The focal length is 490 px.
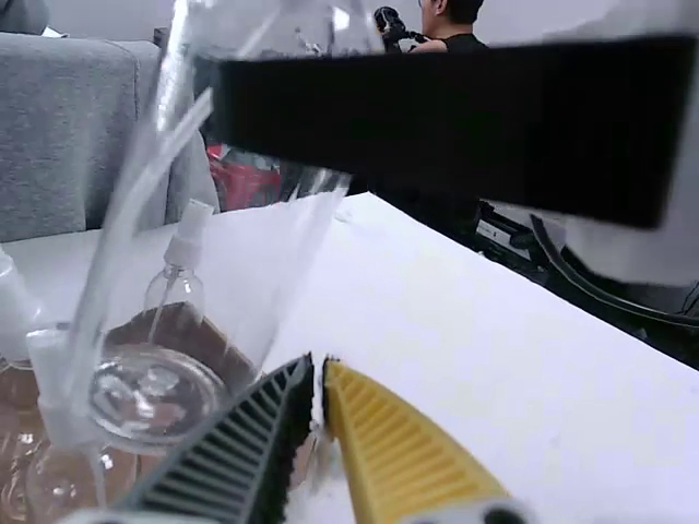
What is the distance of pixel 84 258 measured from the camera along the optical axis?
45.4 cm

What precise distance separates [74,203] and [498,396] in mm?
414

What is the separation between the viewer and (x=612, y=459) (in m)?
0.388

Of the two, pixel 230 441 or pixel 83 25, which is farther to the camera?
pixel 83 25

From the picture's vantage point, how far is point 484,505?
0.076 meters

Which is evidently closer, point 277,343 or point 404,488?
point 404,488

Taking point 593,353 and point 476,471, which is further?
point 593,353

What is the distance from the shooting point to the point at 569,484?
0.355 meters

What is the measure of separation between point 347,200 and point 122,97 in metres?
0.368

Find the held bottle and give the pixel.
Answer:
(197, 218)

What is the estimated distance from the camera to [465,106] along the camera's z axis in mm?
71

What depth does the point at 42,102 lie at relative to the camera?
398 millimetres

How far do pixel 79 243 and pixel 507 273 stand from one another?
49.7 centimetres

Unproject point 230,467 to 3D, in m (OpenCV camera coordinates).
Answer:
(-0.021, 0.036, 0.088)

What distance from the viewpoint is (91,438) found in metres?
0.178

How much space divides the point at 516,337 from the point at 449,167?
0.474m

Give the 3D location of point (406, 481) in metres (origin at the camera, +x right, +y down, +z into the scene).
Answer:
(0.010, 0.038, 0.087)

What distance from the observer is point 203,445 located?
0.091 m
